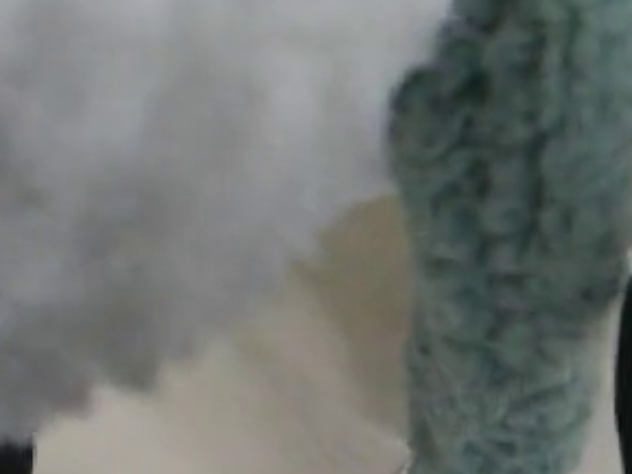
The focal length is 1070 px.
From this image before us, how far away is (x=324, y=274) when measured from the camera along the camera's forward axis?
216 mm

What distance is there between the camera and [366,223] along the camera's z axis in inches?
8.42

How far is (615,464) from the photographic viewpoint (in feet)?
0.707

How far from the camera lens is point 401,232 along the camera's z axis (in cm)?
21.4

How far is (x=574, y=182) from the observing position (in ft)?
0.347

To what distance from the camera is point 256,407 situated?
0.222 meters

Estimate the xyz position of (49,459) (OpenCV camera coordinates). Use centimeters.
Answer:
(-5.5, 4.5, 22.6)

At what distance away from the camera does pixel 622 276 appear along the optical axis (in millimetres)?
119

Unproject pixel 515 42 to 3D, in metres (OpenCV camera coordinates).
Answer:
(0.018, -0.018, 0.097)

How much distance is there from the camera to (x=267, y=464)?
0.221 meters

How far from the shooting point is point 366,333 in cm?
21.7
